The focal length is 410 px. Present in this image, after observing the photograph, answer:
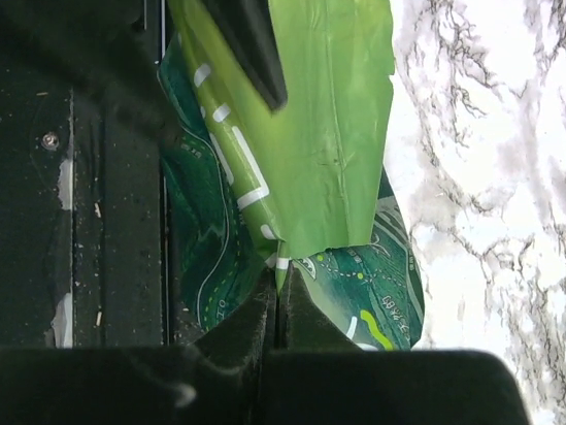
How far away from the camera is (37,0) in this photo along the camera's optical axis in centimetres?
8.5

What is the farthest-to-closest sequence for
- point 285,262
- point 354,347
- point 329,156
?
1. point 329,156
2. point 285,262
3. point 354,347

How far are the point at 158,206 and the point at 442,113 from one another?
0.759 feet

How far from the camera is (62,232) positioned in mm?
286

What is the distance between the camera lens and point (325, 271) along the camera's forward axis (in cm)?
16.9

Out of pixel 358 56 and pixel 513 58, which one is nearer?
pixel 358 56

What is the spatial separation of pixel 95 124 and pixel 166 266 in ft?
0.379

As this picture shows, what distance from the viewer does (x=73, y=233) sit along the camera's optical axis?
0.948 ft

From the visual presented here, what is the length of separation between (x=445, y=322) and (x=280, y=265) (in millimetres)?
211

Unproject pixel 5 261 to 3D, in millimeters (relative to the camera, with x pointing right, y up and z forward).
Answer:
(-189, -34, 281)

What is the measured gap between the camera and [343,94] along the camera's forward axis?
17.5cm

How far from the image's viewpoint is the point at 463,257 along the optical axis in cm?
30.5

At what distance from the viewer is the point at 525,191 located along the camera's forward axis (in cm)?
31.5

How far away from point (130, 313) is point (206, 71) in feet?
0.712

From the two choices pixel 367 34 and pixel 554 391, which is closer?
pixel 367 34

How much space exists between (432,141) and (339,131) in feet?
0.566

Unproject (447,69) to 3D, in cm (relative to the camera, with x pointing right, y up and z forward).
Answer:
(13.4, 11.6, 32.5)

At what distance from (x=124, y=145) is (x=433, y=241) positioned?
0.242 meters

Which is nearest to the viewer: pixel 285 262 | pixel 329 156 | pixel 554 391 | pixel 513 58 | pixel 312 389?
pixel 312 389

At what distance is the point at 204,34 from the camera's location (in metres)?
0.115

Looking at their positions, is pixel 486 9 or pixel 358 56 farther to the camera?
pixel 486 9

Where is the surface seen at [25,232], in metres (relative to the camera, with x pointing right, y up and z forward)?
(-0.178, -0.014, 0.284)

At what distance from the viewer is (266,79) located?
11.1 cm
